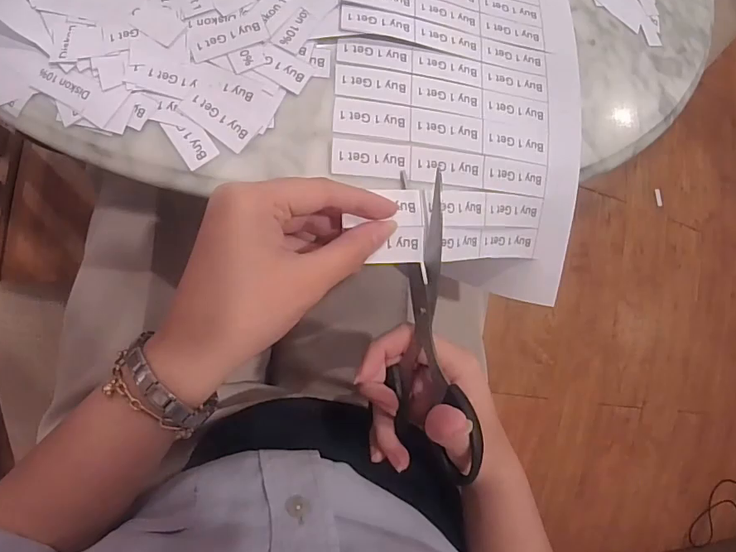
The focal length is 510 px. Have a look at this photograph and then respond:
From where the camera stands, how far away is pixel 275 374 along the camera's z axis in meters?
0.40

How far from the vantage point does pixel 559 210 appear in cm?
27.6

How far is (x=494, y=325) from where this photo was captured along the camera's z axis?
39.69 inches

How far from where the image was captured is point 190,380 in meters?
0.19

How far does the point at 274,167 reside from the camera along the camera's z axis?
0.24m

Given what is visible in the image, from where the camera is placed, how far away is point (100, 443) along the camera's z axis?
0.639ft

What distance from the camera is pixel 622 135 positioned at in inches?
11.24

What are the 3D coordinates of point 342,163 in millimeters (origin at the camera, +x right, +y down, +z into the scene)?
(-11, -55, 246)

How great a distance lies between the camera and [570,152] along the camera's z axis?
269mm

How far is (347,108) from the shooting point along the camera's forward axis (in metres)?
0.25

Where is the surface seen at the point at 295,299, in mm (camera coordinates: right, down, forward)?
(-29, 9, 201)
